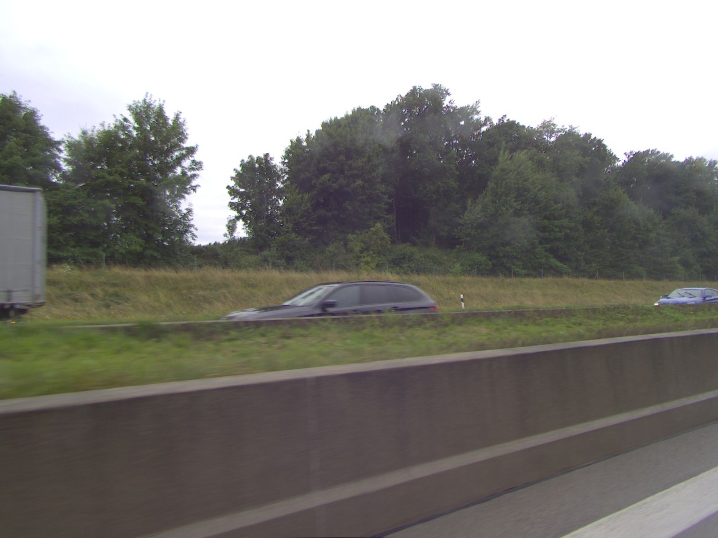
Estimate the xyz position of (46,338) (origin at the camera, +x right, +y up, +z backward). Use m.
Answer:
(-2.65, -0.57, -3.64)

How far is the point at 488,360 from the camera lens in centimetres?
331

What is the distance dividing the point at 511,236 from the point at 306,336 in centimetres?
5554

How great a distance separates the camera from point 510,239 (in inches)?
2207

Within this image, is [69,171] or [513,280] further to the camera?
[513,280]

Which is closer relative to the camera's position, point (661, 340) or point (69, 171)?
point (661, 340)

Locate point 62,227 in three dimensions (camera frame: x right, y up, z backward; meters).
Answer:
(-8.29, 1.13, -12.04)

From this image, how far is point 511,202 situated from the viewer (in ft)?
185

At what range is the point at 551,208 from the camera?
6001 cm

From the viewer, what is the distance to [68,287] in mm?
12086

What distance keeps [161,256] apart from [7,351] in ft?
115

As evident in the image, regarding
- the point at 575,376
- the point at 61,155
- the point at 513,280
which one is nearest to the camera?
the point at 575,376

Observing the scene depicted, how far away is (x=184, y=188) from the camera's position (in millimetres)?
37475

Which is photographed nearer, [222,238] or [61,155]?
[61,155]

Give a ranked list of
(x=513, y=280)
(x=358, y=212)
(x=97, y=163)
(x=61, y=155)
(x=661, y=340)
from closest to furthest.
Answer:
(x=661, y=340) → (x=61, y=155) → (x=97, y=163) → (x=513, y=280) → (x=358, y=212)

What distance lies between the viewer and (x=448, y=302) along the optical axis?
6.81 metres

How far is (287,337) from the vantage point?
175 inches

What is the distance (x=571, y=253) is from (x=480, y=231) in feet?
53.8

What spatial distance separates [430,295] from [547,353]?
293 centimetres

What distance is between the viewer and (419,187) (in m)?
60.5

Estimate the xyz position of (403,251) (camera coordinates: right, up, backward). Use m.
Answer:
(5.00, 1.85, -49.97)

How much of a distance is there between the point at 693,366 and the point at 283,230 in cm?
3974

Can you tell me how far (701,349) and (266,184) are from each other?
45393 mm
